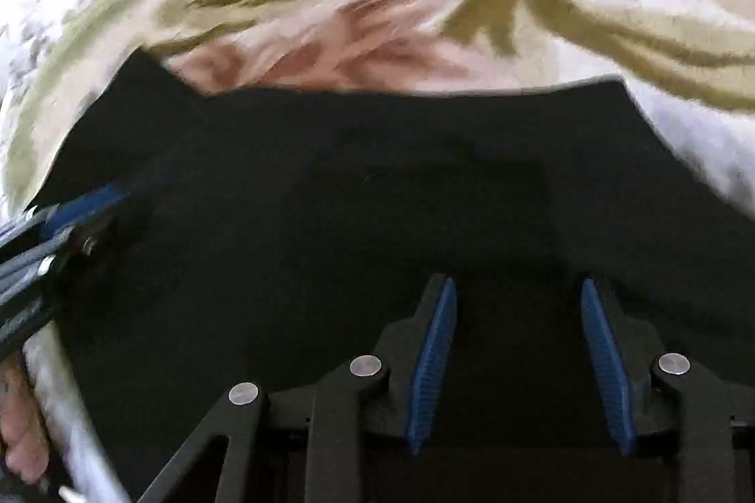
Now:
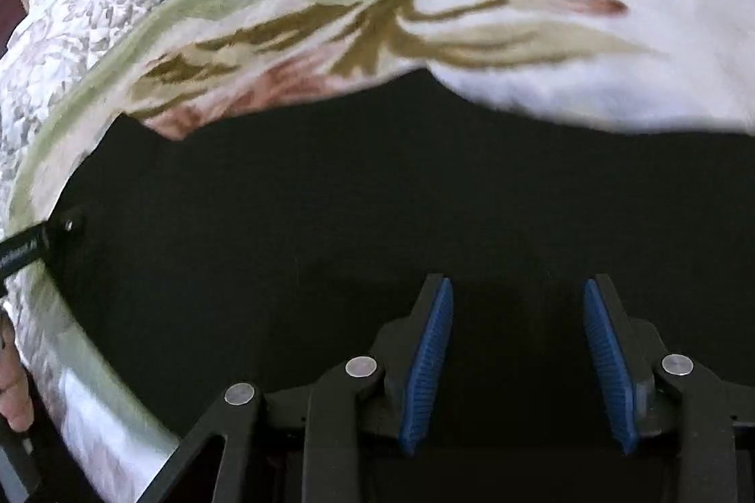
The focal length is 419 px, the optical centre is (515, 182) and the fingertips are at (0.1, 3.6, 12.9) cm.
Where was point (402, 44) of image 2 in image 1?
[550, 10]
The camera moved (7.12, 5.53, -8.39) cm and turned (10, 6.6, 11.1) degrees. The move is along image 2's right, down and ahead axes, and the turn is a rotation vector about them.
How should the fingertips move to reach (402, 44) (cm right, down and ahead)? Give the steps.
Match in image 1: (550, 10)
Lens distortion: too large to triangulate
Estimated depth ≈ 32.4 cm
Right of the camera ≈ -9.3 cm
Down from the camera ≈ -11.4 cm
From the fingertips = (right, down, depth) - fingertips = (-9.3, -11.4, 32.4) - (0.1, 3.6, 12.9) = (-9.4, -15.0, 19.5) cm
Between the fingers? no
